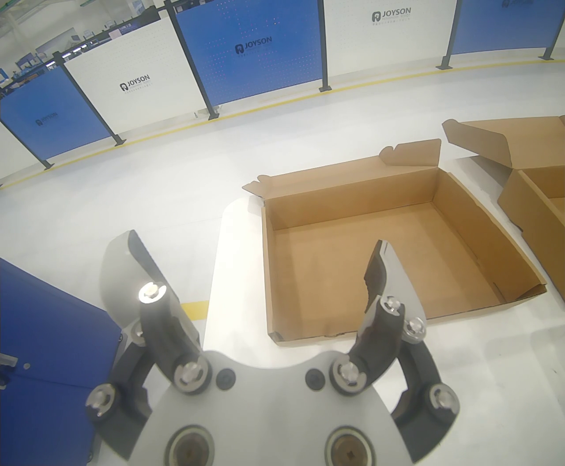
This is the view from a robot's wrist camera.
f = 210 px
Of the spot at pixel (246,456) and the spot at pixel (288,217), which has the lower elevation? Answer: spot at pixel (288,217)
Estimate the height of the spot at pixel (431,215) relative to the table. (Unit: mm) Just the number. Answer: 0
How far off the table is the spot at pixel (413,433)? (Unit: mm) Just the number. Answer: 233
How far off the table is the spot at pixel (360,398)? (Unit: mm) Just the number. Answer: 242
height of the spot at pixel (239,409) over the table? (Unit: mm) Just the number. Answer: 251
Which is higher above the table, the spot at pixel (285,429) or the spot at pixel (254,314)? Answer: spot at pixel (285,429)
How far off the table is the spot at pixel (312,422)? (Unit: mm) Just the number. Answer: 248
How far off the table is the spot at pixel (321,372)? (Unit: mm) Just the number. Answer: 243
